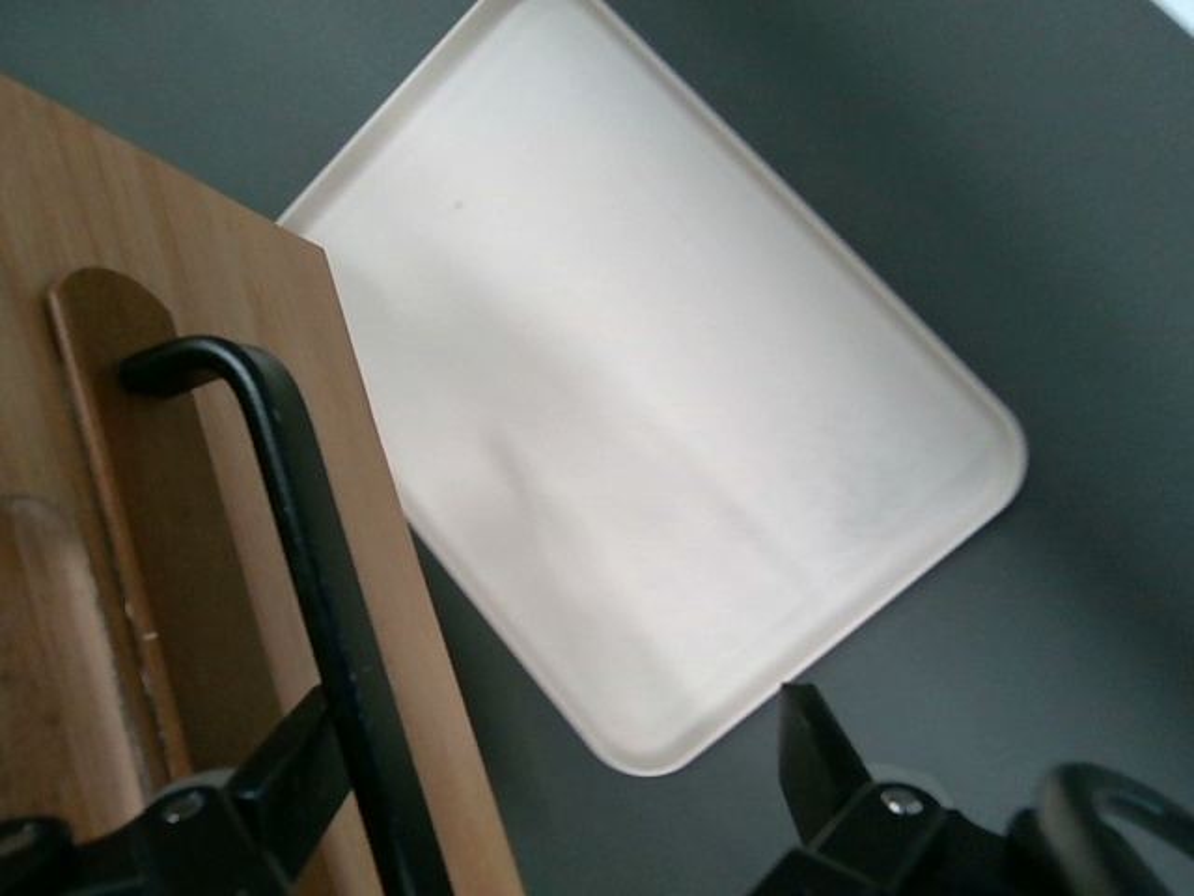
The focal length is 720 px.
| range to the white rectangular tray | 37.9 cm |
